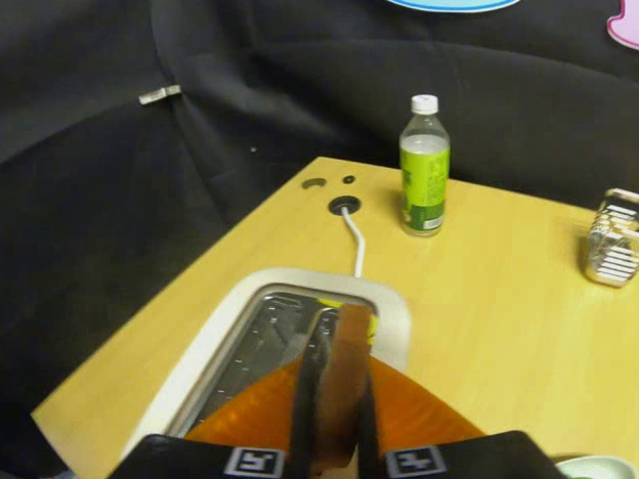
How far off is the surface at 147,59 from the surface at 268,213 in centimeters?
53.6
What's the distance between the surface at 306,198 and the surface at 551,156 in centimeters?
43.6
How much distance separates the camera from the surface at 223,116 in centimeters?
74.0
The surface at 365,282 to the surface at 529,399, how far in centimeters?
23.0
What's the depth of the surface at 551,156 in this frame in centimeters?
44.1
Estimate the camera's range to the surface at 306,198. Report lengths in centimeters.
59.2
Compare the depth of the surface at 147,59 and the surface at 365,282. Which is farther?
surface at 147,59
How far is the surface at 529,399 from me, looking through this camera in centimeters?
24.0
